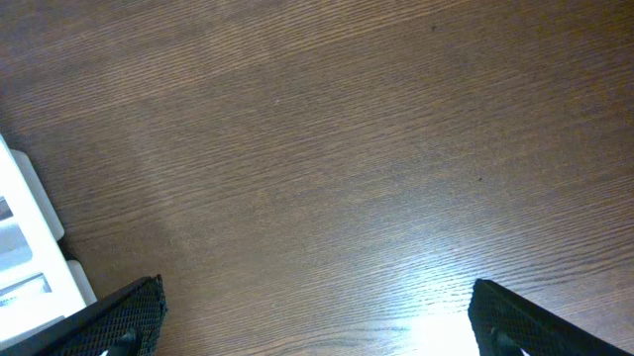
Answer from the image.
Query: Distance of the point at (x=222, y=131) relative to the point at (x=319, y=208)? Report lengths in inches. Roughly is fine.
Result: About 4 in.
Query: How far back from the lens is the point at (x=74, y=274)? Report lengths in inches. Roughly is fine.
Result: About 11 in.
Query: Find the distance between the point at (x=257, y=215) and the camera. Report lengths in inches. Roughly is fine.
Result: About 11 in.
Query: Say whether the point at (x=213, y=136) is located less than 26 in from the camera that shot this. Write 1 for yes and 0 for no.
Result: 1
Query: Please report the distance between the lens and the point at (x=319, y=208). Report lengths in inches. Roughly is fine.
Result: About 11 in.
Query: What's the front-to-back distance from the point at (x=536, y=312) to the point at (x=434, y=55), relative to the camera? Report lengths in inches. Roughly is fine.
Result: About 8 in.
